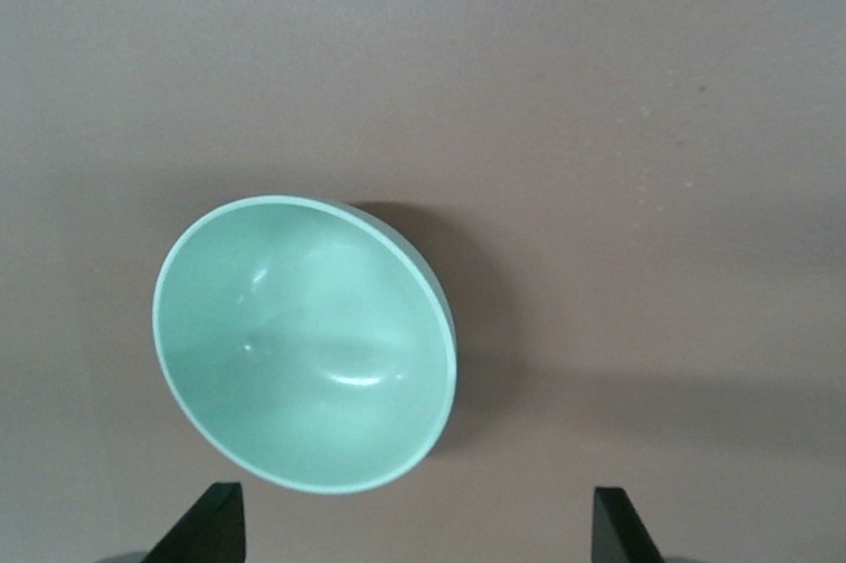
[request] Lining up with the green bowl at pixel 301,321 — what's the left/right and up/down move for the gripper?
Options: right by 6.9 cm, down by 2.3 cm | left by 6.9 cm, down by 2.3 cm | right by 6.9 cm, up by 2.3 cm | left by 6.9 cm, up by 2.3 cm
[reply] left by 6.9 cm, up by 2.3 cm
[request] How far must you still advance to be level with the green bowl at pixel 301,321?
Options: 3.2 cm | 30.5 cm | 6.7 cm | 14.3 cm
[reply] 14.3 cm
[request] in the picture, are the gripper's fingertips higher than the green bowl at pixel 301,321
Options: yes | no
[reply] no
